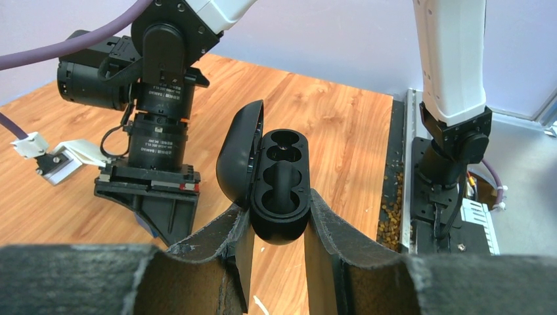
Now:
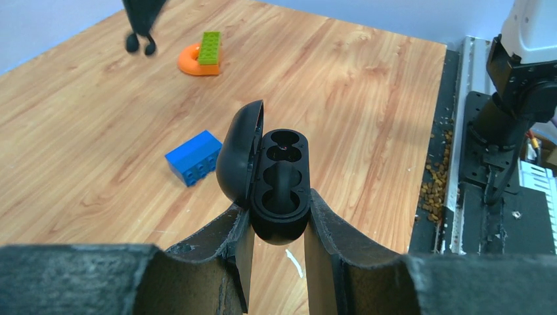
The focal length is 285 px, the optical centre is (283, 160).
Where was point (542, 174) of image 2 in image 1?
[479, 208]
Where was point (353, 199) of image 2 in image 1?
hidden
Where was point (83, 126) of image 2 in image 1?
[43, 179]
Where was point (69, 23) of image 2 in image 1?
[35, 77]
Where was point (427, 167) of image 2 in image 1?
[383, 207]
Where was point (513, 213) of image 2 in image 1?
[459, 246]
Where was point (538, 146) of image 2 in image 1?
[474, 184]
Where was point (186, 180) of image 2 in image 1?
[153, 231]
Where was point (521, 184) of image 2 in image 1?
[463, 219]
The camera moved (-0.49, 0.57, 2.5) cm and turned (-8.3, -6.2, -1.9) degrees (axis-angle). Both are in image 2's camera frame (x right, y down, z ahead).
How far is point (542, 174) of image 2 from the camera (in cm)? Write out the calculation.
In image 1: (479, 208)
Lens distortion: small
Without the rotation = (479, 208) rotated by (8.3, 6.2, 1.9) degrees = (523, 176)
Disparity in x = 523 - 542 = -19 px
Pixels from centre = 523 - 283 = 240 px
Depth = (focal length × move right - pixels from centre × move ahead) / disparity = (285 × (-0.49) - 240 × 2.5) / (-19) = (-139.65 - 600) / (-19) = -739.65 / (-19) = 38.9 cm
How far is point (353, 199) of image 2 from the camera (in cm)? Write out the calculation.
In image 1: hidden, so can't triangulate
Depth by eye ≈ 35.5 cm
